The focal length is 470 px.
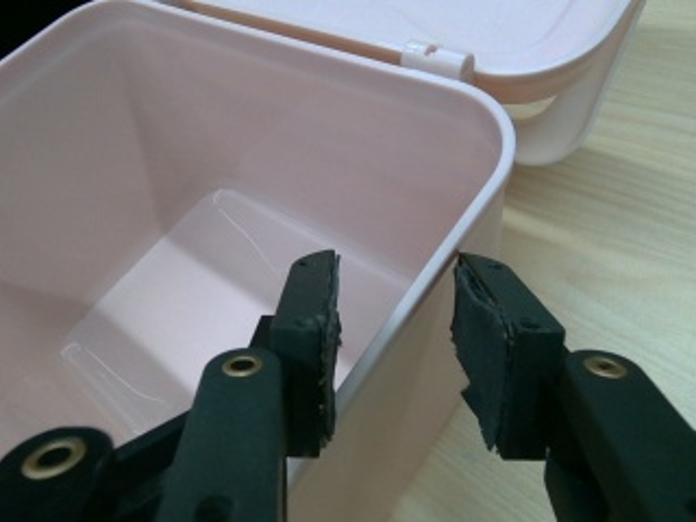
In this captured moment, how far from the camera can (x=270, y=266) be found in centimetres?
26.8

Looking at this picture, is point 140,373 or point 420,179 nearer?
point 420,179

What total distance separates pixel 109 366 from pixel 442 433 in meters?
0.179

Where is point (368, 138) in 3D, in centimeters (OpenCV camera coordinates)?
(0.8, -4.5, 17.3)

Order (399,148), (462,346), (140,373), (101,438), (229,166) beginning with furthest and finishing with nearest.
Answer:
(229,166)
(140,373)
(399,148)
(462,346)
(101,438)

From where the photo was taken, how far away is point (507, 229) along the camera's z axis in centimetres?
24.7

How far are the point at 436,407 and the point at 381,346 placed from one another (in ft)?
0.316

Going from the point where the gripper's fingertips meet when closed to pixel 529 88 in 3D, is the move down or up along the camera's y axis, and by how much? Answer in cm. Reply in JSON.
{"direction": "up", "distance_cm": 5.8}

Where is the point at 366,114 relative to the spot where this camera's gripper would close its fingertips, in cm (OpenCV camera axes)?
(-0.4, -5.7, 5.0)

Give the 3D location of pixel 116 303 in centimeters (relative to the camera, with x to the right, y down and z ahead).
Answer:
(-13.5, 2.5, 27.7)

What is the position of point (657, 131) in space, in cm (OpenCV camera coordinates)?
(17.2, -7.2, 25.7)

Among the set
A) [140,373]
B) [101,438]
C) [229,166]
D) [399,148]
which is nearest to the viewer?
[101,438]

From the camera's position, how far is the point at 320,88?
0.549 ft

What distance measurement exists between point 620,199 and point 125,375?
27.6 centimetres

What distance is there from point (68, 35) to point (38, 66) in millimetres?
19

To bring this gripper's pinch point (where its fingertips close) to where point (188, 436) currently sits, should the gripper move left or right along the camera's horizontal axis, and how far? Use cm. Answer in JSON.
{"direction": "left", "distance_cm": 2.9}

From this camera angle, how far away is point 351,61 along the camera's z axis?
0.482 feet

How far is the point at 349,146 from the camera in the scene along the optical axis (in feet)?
0.610

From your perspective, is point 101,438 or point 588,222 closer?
point 101,438

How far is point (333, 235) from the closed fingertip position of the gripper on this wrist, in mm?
152

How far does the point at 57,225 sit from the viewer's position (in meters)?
0.245

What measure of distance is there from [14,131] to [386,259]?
7.14 inches

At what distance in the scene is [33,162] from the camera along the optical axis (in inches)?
8.84

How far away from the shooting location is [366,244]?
0.245 metres

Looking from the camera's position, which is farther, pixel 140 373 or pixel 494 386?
pixel 140 373

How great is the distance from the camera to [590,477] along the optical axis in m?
0.062

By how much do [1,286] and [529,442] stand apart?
0.843 feet
